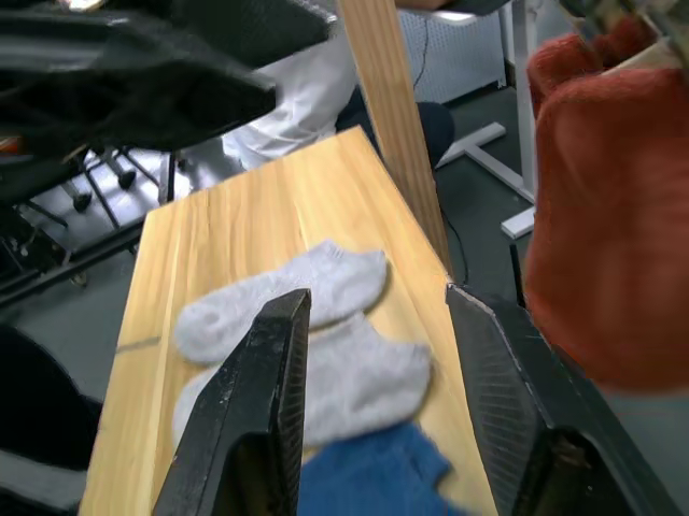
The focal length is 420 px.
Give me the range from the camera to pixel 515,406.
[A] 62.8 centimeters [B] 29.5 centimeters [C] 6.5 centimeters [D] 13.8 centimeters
C
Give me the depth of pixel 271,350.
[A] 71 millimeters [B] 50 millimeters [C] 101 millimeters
A
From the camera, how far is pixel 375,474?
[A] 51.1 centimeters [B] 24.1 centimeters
B
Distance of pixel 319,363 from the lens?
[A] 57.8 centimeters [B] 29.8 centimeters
B
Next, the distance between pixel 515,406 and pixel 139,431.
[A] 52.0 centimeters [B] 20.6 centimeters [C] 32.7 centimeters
C
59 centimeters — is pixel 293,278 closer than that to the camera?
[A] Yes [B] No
A
